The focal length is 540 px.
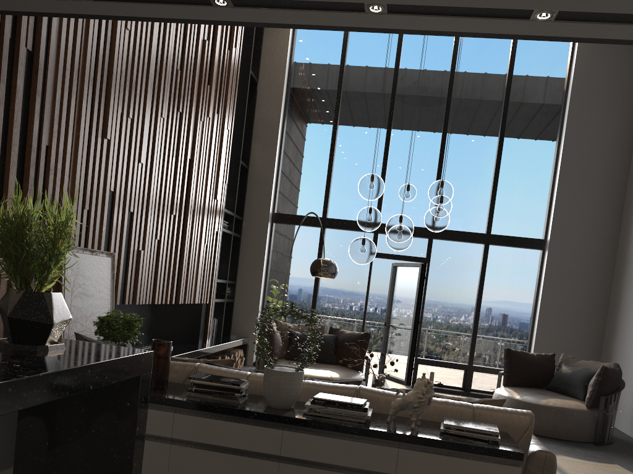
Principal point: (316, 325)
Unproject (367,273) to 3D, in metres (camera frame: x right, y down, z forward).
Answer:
(0.82, -0.83, 8.72)

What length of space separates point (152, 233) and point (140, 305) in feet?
4.00

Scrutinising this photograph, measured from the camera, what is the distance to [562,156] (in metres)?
7.95

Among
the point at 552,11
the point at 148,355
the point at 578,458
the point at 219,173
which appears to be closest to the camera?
the point at 148,355

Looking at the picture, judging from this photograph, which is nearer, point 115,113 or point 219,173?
point 115,113

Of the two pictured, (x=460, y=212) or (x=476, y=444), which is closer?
(x=476, y=444)

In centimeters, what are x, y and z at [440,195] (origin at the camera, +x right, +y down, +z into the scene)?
(103, -107, 449)

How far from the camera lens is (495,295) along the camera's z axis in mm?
8436

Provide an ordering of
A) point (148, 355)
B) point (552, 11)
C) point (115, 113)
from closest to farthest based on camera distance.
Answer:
point (148, 355) → point (552, 11) → point (115, 113)

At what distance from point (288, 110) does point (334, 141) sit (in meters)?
0.96

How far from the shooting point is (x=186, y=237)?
610 cm

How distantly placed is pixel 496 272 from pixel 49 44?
674 cm

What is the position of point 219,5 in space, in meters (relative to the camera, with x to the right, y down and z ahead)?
(-0.47, -1.54, 2.61)

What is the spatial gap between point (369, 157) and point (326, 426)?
6.81 meters

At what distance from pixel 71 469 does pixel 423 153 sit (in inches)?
322

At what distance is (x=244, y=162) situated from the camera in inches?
340

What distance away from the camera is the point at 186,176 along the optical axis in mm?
5901

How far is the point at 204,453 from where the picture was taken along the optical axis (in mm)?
2766

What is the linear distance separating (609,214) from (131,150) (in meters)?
6.69

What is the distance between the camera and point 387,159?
855 centimetres

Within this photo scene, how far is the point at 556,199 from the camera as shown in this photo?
7.99m

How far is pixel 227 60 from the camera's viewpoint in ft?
22.0

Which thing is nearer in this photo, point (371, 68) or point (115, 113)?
point (115, 113)
